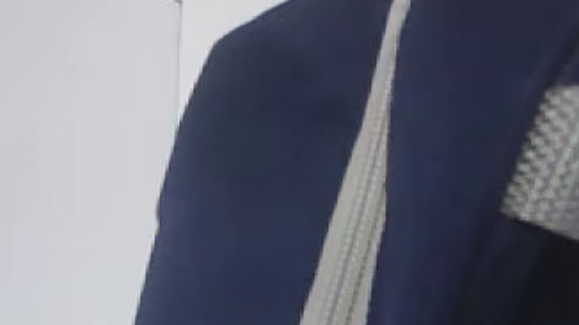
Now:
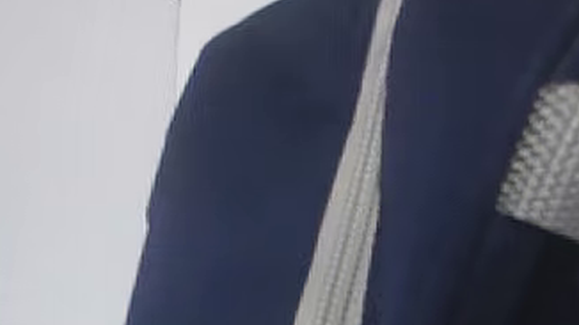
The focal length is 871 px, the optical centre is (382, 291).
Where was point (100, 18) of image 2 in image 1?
[102, 22]
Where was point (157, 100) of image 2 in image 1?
[159, 103]
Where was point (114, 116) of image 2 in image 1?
[116, 119]
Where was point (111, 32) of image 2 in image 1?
[112, 36]
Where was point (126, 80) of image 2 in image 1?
[128, 84]
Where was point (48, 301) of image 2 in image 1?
[52, 304]
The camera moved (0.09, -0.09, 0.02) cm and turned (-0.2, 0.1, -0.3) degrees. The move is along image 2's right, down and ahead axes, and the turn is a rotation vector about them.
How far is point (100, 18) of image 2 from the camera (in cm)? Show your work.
In image 1: (102, 22)
Lens distortion: small
Corrected for the turn = (102, 22) rotated by (0.2, -0.1, 0.3) degrees = (101, 17)
Shift in x = 101 - 100 = 1 px, too small to triangulate
Depth by eye ≈ 61.7 cm
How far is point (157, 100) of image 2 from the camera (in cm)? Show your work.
In image 1: (159, 103)
Lens distortion: small
Corrected for the turn = (159, 103) rotated by (0.2, -0.1, 0.3) degrees = (158, 99)
Shift in x = 158 - 157 = 1 px, too small to triangulate
Depth by eye ≈ 63.6 cm
